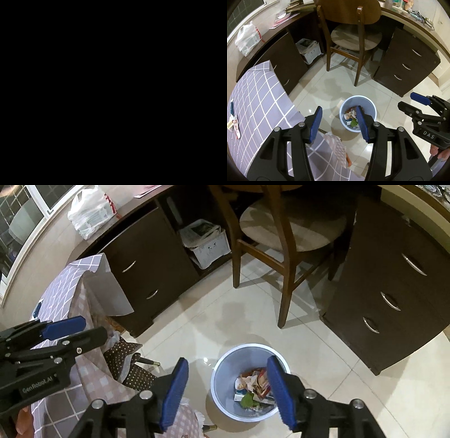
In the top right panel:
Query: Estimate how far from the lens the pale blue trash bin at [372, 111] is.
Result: 56.5 cm
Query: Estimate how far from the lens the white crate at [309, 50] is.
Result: 85.0 cm
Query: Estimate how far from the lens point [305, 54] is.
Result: 83.2 cm
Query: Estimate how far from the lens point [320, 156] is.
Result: 8.9 cm
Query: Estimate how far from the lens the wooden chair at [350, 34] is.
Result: 63.0 cm
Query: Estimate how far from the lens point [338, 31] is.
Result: 66.7 cm
